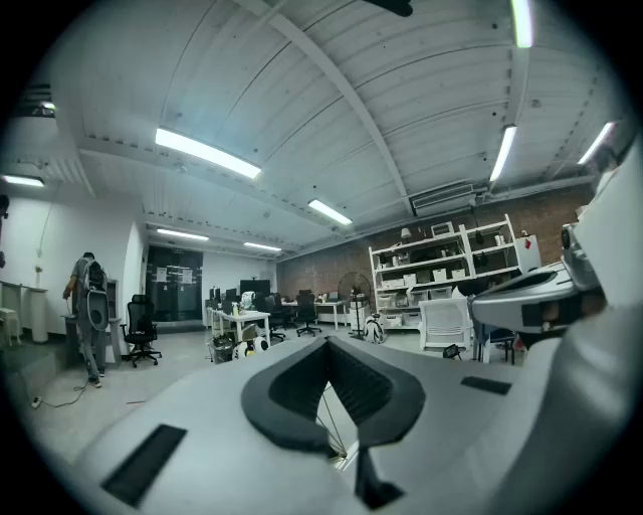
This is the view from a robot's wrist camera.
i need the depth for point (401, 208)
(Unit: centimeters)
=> 330.5 centimeters or so.
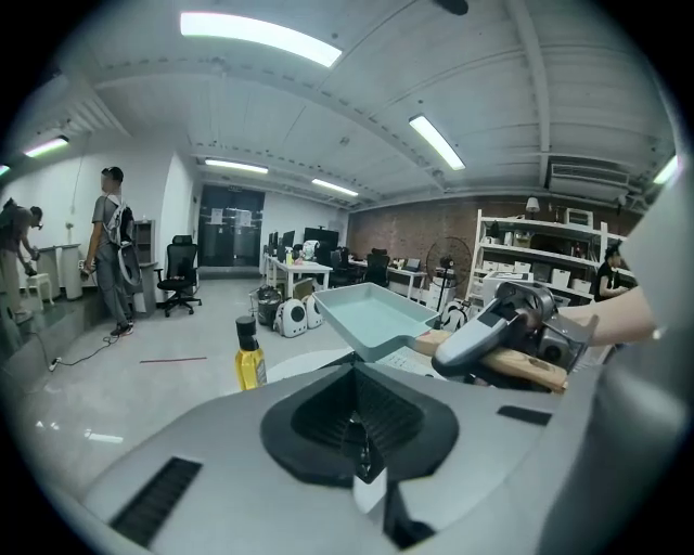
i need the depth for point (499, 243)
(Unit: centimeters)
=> 200.0 centimeters or so.
